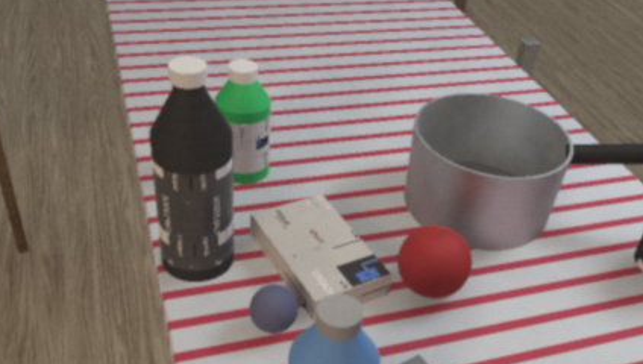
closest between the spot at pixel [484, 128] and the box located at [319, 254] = box located at [319, 254]
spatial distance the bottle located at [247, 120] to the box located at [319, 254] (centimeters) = 17.2
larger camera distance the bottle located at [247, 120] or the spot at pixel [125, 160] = spot at pixel [125, 160]
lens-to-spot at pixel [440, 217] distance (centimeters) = 73.8
